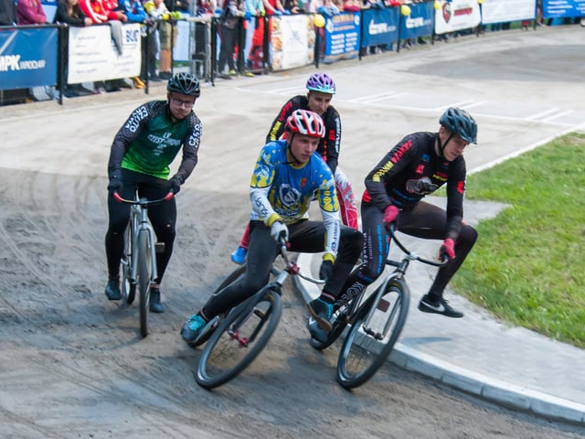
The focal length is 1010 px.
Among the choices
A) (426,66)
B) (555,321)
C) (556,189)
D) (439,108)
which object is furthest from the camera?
(426,66)

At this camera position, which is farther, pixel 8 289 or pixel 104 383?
pixel 8 289

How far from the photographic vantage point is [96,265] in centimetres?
1004

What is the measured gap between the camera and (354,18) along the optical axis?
29.3 metres

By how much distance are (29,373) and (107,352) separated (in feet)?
2.25

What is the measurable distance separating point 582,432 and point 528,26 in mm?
36244

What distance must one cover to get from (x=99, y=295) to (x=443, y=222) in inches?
126

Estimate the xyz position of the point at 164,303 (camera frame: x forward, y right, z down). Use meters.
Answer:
(9.04, -1.15, 0.75)

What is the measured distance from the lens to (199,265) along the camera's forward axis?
10.3 m

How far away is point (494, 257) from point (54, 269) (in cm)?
451

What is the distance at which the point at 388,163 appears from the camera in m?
8.02

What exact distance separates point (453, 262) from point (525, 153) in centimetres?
895

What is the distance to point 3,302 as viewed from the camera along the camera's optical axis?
884 centimetres

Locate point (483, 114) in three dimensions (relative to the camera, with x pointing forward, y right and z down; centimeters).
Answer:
(2093, 396, -217)

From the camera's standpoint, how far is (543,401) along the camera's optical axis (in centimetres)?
701

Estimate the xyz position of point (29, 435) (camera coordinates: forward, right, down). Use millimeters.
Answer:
(6251, -1630, 1341)

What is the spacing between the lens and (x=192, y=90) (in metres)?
8.30

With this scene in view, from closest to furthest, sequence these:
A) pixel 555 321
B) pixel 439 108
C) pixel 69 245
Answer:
1. pixel 555 321
2. pixel 69 245
3. pixel 439 108

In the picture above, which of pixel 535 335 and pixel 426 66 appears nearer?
pixel 535 335

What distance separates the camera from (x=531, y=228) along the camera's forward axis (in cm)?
1175

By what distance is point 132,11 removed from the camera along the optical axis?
70.9ft

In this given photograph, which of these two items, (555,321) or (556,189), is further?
(556,189)

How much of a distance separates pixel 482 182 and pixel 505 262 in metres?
3.94
